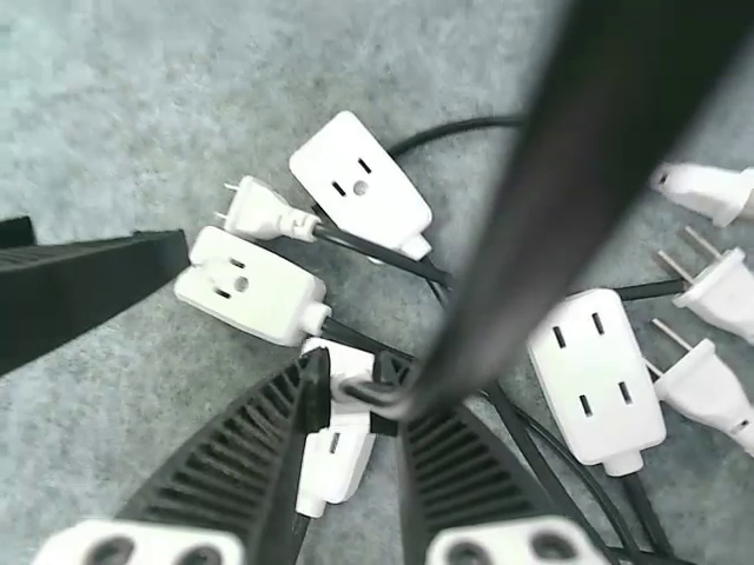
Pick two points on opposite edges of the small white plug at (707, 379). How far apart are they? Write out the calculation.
True size: about 2.0 cm
Opposite edges: (686, 416), (720, 359)
Apparent size = sqrt((720 - 686)^2 + (416 - 359)^2) = 66 px
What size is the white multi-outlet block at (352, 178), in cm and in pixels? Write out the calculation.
True size: about 5.8 cm
Opposite edges: (314, 134), (422, 257)
Apparent size = sqrt((422 - 314)^2 + (257 - 134)^2) = 164 px
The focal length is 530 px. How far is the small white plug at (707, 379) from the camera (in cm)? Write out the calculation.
Distance from the camera = focal length * true size / apparent size = 530 * 2.0 / 66 = 16.1 cm
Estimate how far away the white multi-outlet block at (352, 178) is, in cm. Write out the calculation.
Distance from the camera = focal length * true size / apparent size = 530 * 5.8 / 164 = 18.7 cm
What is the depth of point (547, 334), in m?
0.163
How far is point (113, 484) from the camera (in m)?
0.205
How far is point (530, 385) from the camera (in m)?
0.184
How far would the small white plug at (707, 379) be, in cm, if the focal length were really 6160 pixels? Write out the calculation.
Distance from the camera = focal length * true size / apparent size = 6160 * 2.0 / 66 = 186.7 cm
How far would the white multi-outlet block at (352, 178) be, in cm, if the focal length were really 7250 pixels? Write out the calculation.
Distance from the camera = focal length * true size / apparent size = 7250 * 5.8 / 164 = 256.4 cm
